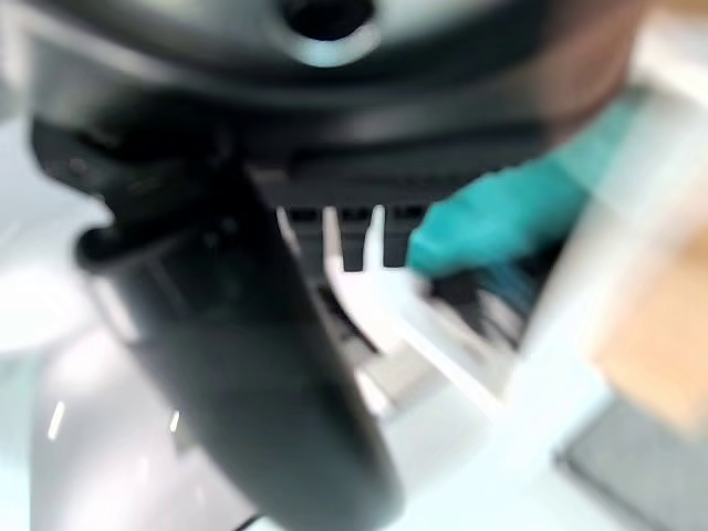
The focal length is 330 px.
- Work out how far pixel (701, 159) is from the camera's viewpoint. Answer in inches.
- 9.7 inches
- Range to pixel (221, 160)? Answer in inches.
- 2.4 inches
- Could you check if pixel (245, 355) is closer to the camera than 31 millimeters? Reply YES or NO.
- NO
